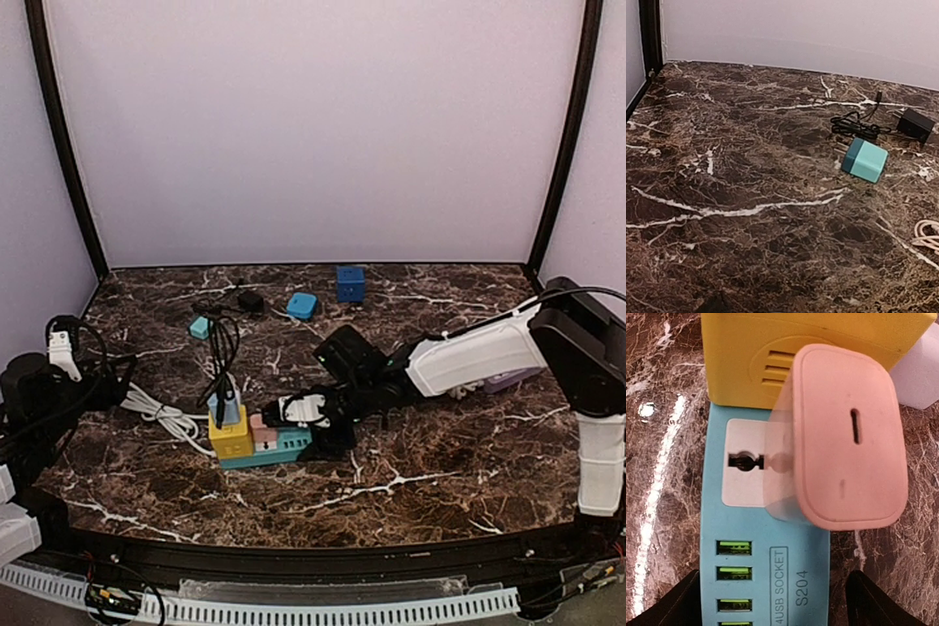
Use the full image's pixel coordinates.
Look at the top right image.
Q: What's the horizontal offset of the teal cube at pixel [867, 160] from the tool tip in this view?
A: Right by 4.1 cm
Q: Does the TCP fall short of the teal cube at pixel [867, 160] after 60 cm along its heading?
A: No
